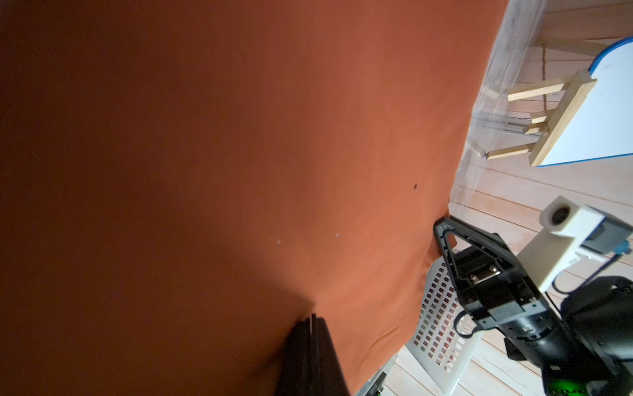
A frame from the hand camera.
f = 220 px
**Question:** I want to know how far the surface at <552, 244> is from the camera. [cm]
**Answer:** 21.9 centimeters

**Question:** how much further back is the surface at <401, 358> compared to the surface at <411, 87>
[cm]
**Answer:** 64.3 centimeters

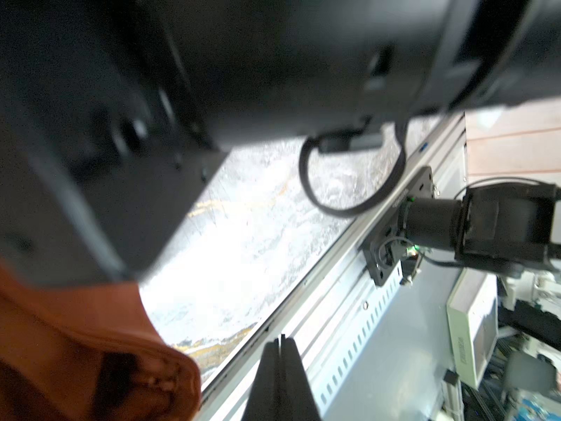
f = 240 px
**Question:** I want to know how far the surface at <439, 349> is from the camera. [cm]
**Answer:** 52.5 centimeters

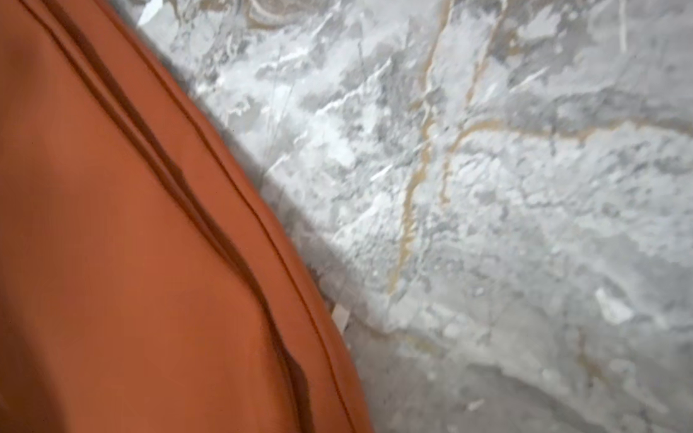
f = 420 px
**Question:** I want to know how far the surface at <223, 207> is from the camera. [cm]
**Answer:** 11.8 centimeters

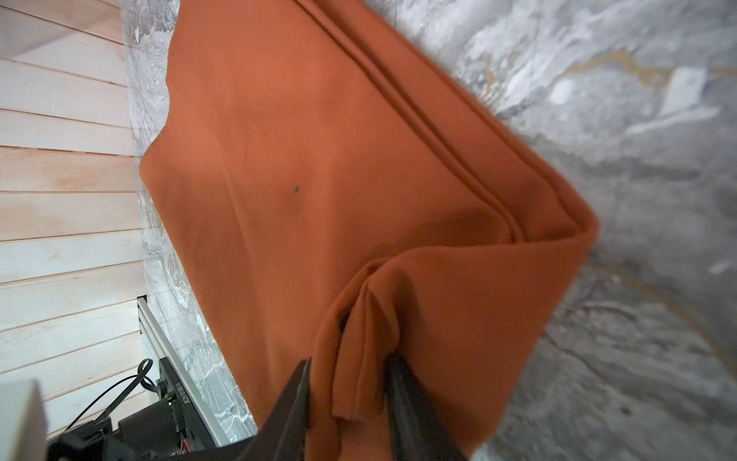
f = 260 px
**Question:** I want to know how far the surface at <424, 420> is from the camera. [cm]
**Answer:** 6.8 centimeters

